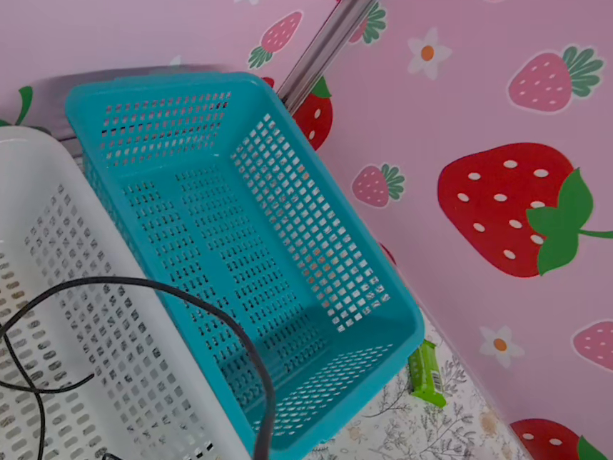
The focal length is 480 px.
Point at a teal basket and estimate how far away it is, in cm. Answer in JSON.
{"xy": [158, 87], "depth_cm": 47.3}
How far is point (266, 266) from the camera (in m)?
0.563
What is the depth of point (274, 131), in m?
0.569
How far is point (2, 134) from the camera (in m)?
0.362
